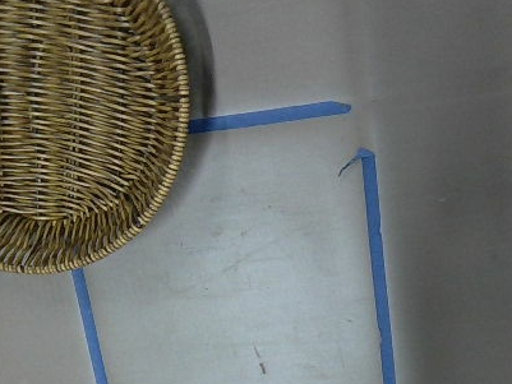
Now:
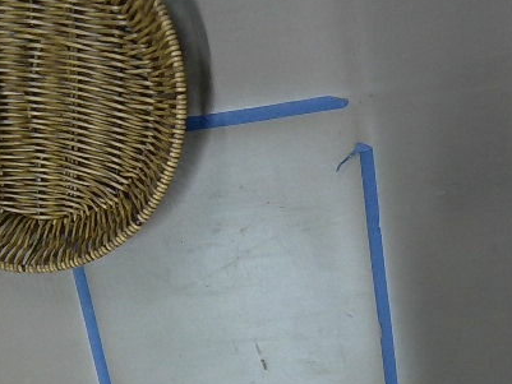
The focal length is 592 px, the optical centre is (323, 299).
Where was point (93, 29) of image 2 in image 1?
[96, 31]
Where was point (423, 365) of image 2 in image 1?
[422, 371]
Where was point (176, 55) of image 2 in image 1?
[180, 58]
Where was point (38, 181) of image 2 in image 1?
[39, 182]
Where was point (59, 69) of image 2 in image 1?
[61, 70]
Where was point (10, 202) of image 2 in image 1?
[10, 202]
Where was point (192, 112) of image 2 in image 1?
[194, 116]
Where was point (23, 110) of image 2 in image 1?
[24, 110]
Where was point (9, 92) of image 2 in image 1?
[10, 92]
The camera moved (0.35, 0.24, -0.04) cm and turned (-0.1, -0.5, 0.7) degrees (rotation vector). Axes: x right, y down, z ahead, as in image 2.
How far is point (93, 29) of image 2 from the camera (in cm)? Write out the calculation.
Same point in image 1: (96, 31)
Lens distortion: small
Without the rotation = (96, 31) rotated by (0.1, 0.5, -0.7) degrees = (98, 33)
Shift in x = 98 − 93 = 5 px, too small to triangulate
Depth by eye ≈ 41.3 cm
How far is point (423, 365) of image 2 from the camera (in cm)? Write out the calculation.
Same point in image 1: (422, 371)
Lens distortion: small
Without the rotation = (422, 371) rotated by (0.1, 0.5, -0.7) degrees = (428, 369)
Shift in x = 428 − 423 = 5 px, too small to triangulate
Depth by eye ≈ 46.6 cm
